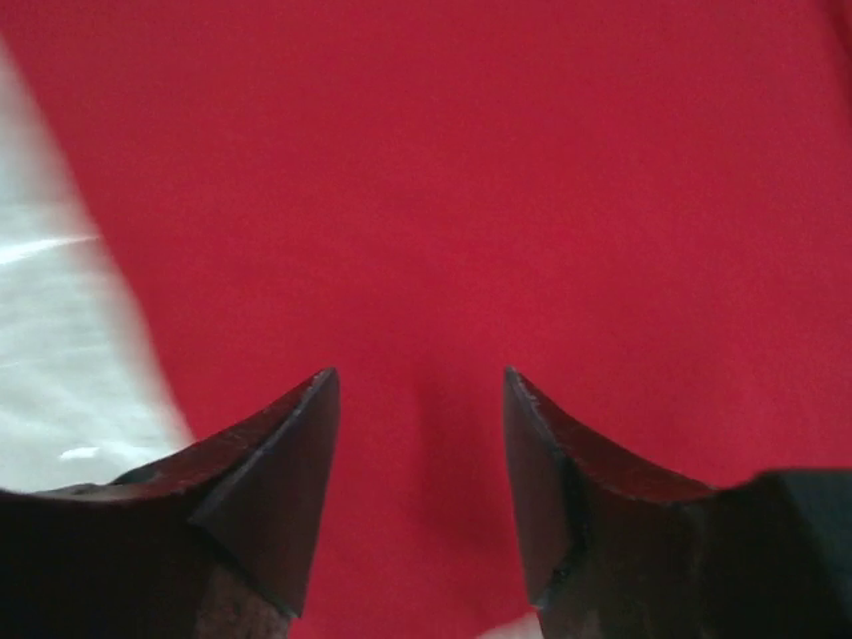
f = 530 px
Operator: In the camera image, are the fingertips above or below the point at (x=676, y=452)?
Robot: above
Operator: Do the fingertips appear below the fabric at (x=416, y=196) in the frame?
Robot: yes
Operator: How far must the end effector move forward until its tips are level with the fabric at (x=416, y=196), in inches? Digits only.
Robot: 3.4
